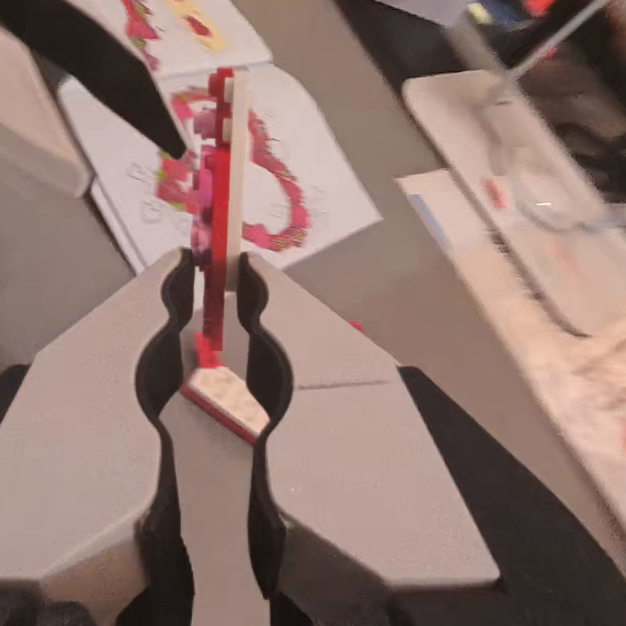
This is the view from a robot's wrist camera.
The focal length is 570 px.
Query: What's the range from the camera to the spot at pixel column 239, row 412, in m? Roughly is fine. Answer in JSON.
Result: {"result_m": 0.23}
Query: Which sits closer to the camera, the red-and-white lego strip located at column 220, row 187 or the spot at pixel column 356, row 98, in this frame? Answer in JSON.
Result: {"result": "red-and-white lego strip located at column 220, row 187"}
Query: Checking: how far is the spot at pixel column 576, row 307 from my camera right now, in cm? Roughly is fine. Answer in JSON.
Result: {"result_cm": 44}
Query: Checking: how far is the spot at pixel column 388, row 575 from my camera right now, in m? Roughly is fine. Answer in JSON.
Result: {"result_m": 0.07}
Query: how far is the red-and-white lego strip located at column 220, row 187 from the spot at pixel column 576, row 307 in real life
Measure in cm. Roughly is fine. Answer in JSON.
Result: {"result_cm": 37}
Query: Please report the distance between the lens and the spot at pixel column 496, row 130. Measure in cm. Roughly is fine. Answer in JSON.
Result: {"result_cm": 48}
